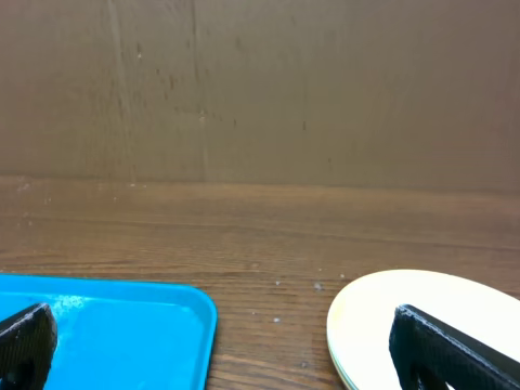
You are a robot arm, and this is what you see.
Give the horizontal offset in the image from the fingertips to the pale yellow-green plate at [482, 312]. Report lengths in cm.
23.3 right

how far in front of the tool tip is the pale yellow-green plate, along the approach
Report lengths in cm.
17.0

